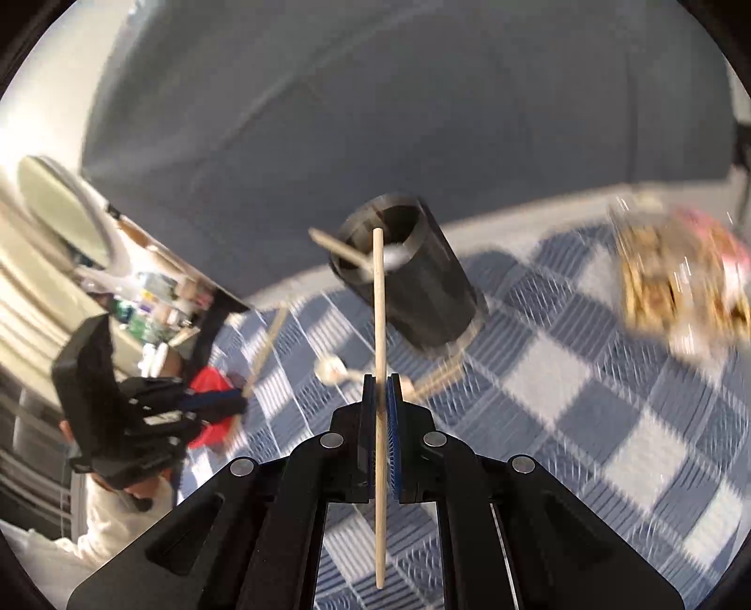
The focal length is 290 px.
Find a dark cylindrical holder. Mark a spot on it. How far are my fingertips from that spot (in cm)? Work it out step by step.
Where the fingertips would meet: pixel (376, 391), depth ≈ 12.9 cm
Dark cylindrical holder: pixel (434, 306), depth ≈ 28.6 cm
Ahead = object depth - fingertip depth = 28.6 - 12.9 = 15.7 cm
Right of the fingertips ≈ 5.9 cm
Down from the fingertips ≈ -4.2 cm
Distance = √(ahead² + right² + down²) = √(15.7² + 5.9² + (-4.2)²) = 17.3 cm
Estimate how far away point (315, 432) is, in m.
0.387
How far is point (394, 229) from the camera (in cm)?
30.6
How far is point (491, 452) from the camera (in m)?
0.252
